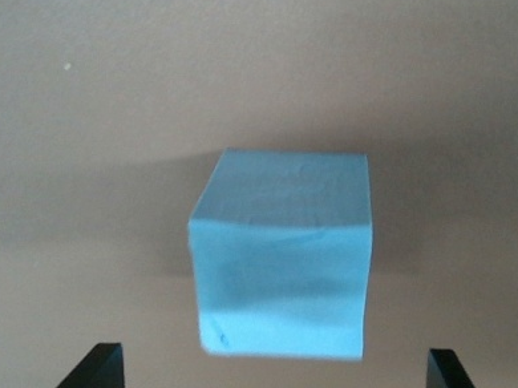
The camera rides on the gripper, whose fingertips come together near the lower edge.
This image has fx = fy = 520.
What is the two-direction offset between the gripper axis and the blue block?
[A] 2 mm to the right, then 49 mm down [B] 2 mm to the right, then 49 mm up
B
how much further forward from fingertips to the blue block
11 mm
